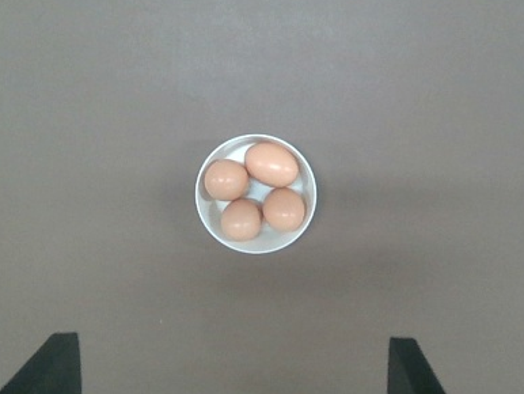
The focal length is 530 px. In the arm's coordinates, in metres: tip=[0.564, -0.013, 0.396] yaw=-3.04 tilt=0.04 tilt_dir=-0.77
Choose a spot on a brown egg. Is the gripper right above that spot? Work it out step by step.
Brown egg: at (284, 204)
Spot straight below the gripper: (268, 186)
Offset right in the image: about 0.016 m
Offset up in the image: about -0.017 m
Image right, in the arm's axes = (cos(yaw), sin(yaw)) = (cos(-3.04), sin(-3.04)) = (-0.995, -0.101)
Image up, in the arm's axes = (-sin(yaw), cos(yaw)) = (0.101, -0.995)
Move = offset right * image right + offset up * image up = 0.016 * (-0.995, -0.101) + (-0.017) * (0.101, -0.995) = (-0.018, 0.015) m
New position = tip + move = (0.564, -0.013) + (-0.018, 0.015) = (0.546, 0.002) m
Length of the move = sqrt((-0.018)^2 + 0.015^2) = 0.023 m
Lined up (within 0.02 m)? 0.023 >= 0.02, so no
